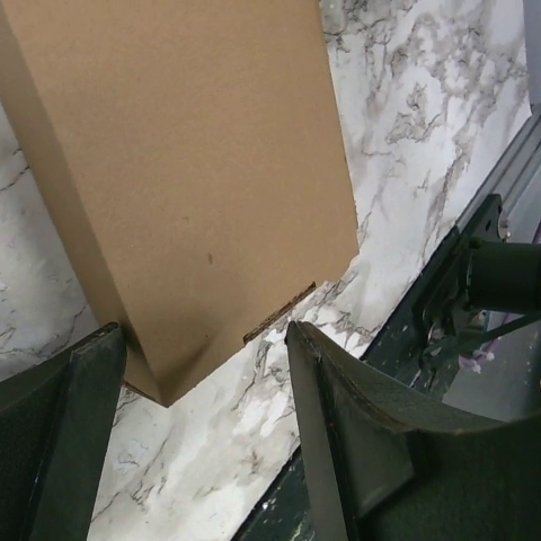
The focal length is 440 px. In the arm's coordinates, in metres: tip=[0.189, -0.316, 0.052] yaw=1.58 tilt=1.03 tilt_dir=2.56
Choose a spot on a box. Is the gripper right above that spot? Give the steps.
Box: at (176, 126)
Spot straight below the gripper: (190, 327)
Error right in the image ≈ -0.007 m
Error up in the image ≈ 0.067 m
Image right, in the arm's axes = (cos(yaw), sin(yaw)) = (cos(1.58), sin(1.58)) = (-0.009, 1.000)
Image up, in the arm's axes = (-sin(yaw), cos(yaw)) = (-1.000, -0.009)
Move = error right × image right + error up × image up = -0.007 × (-0.009, 1.000) + 0.067 × (-1.000, -0.009) = (-0.067, -0.008) m
Target = tip + move = (0.189, -0.316) + (-0.067, -0.008) = (0.122, -0.324) m
Length of the move = √((-0.067)² + (-0.008)²) = 0.067 m
Lined up (within 0.02 m)? 0.067 ≥ 0.02, so no
